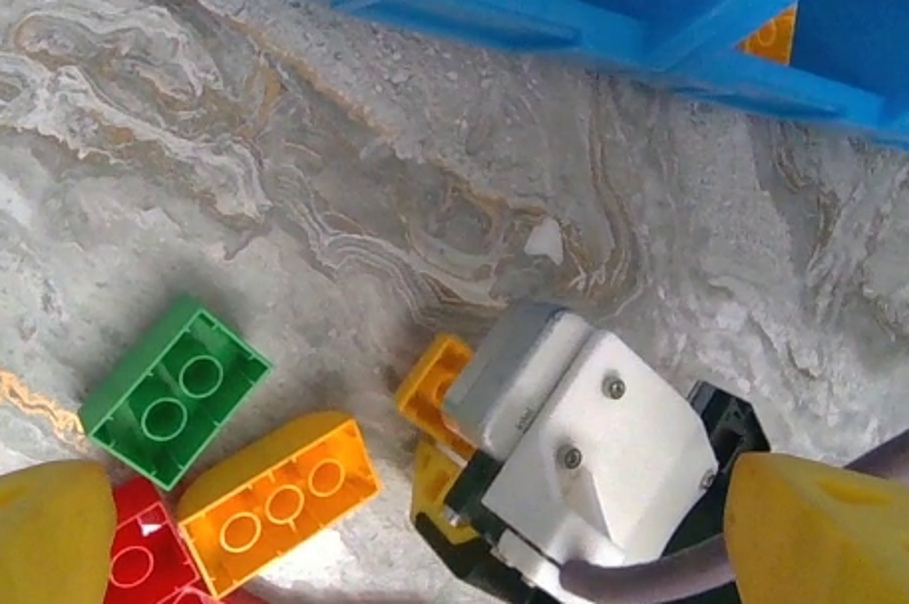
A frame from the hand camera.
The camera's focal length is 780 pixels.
For the longest reach from an image edge to the green brick near (185, 376), should the arm enter from the right or left edge?
A. right
B. left
A.
Gripper's trailing side when heading for the orange-yellow brick near (291, 483), camera view: left or right?
A. left
B. right
B.
If the green brick near (185, 376) were slid sideways to the nearer side edge of the photo, which edge would it reach, right or left?
A. left
B. right
A.
If the picture were flipped upside down, would the green brick near (185, 376) be above the orange-yellow brick near (291, 483)?
A. no
B. yes
A.
